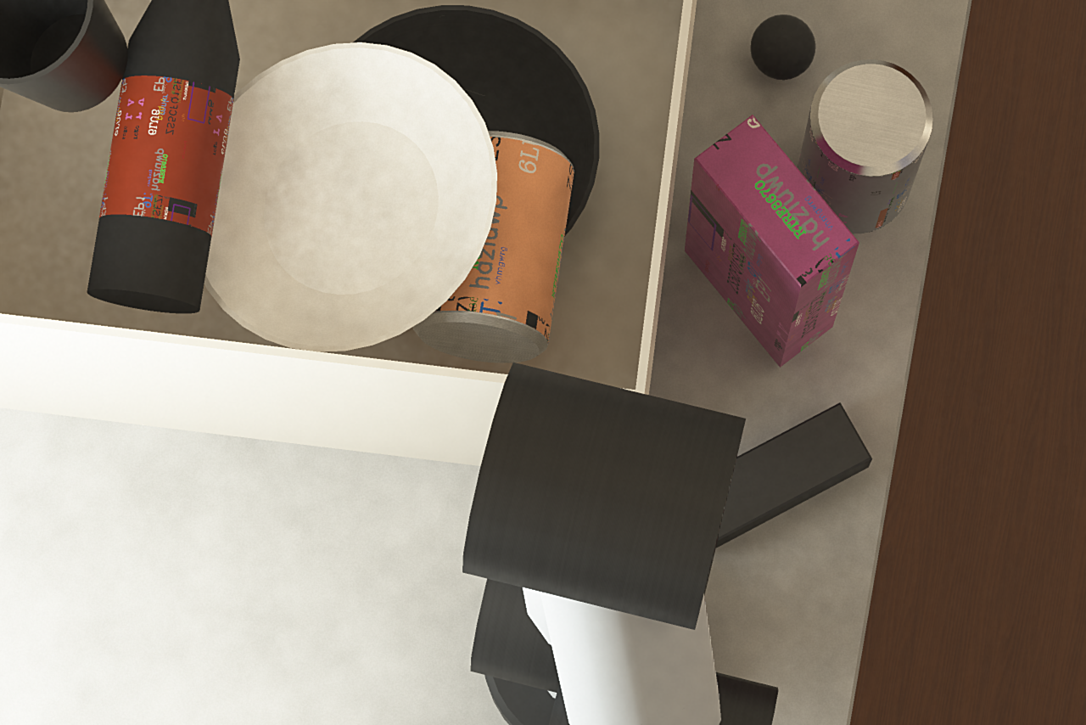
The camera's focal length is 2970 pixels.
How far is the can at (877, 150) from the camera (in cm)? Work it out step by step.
Actual span: about 6.4 cm
Edges: (807, 125), (919, 165)
Span in pixels = sqrt((919 - 807)^2 + (165 - 125)^2) = 119 px
Distance from the camera = focal length * actual span / span in pixels = 2970 * 6.4 / 119 = 159.7 cm
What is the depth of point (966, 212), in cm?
255.9
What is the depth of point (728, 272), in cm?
164.6
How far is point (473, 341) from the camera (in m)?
1.605
